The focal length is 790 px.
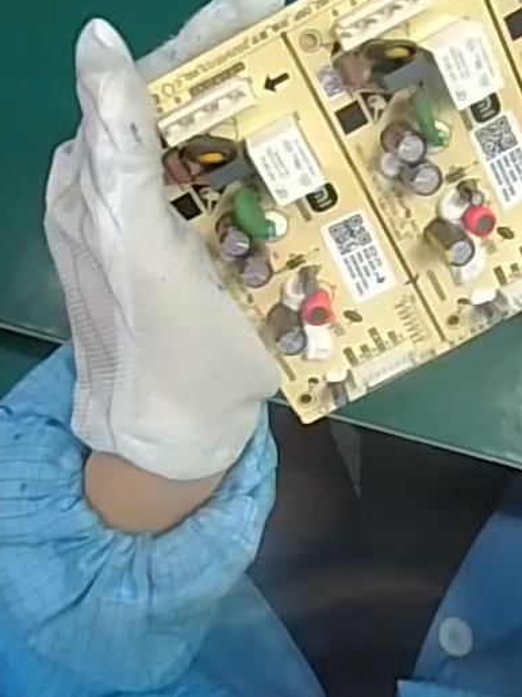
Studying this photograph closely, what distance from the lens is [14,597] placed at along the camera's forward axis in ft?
0.833

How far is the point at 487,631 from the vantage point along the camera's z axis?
474 millimetres

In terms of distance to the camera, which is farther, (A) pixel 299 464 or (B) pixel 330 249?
(A) pixel 299 464

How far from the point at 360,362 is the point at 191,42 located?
117mm

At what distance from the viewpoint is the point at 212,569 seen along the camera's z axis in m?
0.260

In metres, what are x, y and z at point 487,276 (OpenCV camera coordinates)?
(0.075, -0.025, 0.256)

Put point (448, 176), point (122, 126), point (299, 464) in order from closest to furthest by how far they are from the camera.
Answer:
point (122, 126)
point (448, 176)
point (299, 464)

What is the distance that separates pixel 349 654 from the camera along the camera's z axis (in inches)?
21.38

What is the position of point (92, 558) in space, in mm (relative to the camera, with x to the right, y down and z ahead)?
(-48, 59, 250)

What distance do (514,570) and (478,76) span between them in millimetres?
362

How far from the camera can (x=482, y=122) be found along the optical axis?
23.0 centimetres

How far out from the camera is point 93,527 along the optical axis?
0.824 ft

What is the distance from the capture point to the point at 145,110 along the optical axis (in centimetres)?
21.2

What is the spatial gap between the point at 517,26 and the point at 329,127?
0.063m

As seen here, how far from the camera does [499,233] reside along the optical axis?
0.249 metres

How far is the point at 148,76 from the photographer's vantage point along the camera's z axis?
0.216 m

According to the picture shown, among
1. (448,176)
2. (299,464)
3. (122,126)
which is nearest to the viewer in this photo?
(122,126)

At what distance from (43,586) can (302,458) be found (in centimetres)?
38.6

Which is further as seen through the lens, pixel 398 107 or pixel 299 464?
pixel 299 464

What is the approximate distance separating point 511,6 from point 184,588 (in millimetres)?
199

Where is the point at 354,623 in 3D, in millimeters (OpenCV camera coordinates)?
(65, 178, 559)

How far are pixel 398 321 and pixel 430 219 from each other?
37 mm
